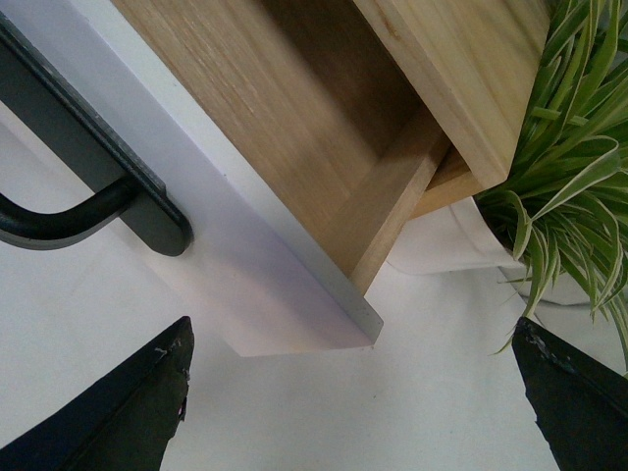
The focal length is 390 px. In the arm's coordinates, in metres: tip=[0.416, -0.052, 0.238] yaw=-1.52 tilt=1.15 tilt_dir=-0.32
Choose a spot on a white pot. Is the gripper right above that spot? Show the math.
White pot: at (442, 244)
Where the gripper would land: (115, 393)
Error right in the picture ≈ 0.224 m
Error up in the picture ≈ 0.139 m
Picture right, in the arm's axes = (cos(yaw), sin(yaw)) = (cos(-1.52), sin(-1.52)) = (0.051, -0.999)
Picture up, in the arm's axes = (-sin(yaw), cos(yaw)) = (0.999, 0.051)
Move = error right * picture right + error up * picture up = 0.224 * (0.051, -0.999) + 0.139 * (0.999, 0.051) = (0.150, -0.217) m
New position = tip + move = (0.416, -0.052) + (0.150, -0.217) = (0.566, -0.269) m
Distance to move = sqrt(0.150^2 + (-0.217)^2) = 0.264 m
Lined up (within 0.02 m)? 0.264 >= 0.02, so no
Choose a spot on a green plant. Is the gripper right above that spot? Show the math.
Green plant: at (579, 148)
Where the gripper would land: (115, 393)
Error right in the picture ≈ 0.211 m
Error up in the picture ≈ 0.163 m
Picture right, in the arm's axes = (cos(yaw), sin(yaw)) = (cos(-1.52), sin(-1.52)) = (0.051, -0.999)
Picture up, in the arm's axes = (-sin(yaw), cos(yaw)) = (0.999, 0.051)
Move = error right * picture right + error up * picture up = 0.211 * (0.051, -0.999) + 0.163 * (0.999, 0.051) = (0.174, -0.202) m
New position = tip + move = (0.416, -0.052) + (0.174, -0.202) = (0.590, -0.254) m
Distance to move = sqrt(0.174^2 + (-0.202)^2) = 0.267 m
Lined up (within 0.02 m)? 0.267 >= 0.02, so no
